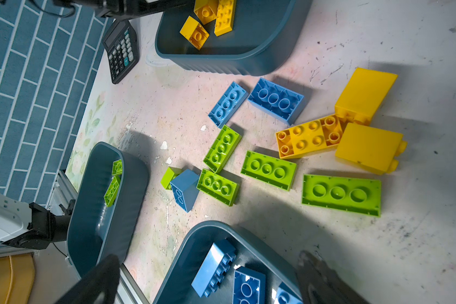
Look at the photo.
1. If a gradient fades the image to black at its top edge, which of the yellow brick near [370, 84] or the green brick near [228, 138] would be dimmed more?
the yellow brick
2. If the yellow brick near [370, 84] were moved across to the opposite side of the gripper, which way would it go in the image, left or right?
left
3. If the lime green lego near [344, 194] were knocked straight sideways toward the closer of the photo's left and right edges, which edge would it head for, left or right?
right
4. To close the gap between the lime green lego near [344, 194] and the green brick near [228, 138] by moving only the green brick near [228, 138], which way should the arm slide it in the image, left or right?
right
5. Someone says the lime green lego near [344, 194] is farther from the camera than the green brick near [228, 138]. Are they right?
no
6. Measuring the yellow brick near [370, 84]'s sideways offset from the gripper along the camera's left-to-right axis, is it negative or positive?
positive
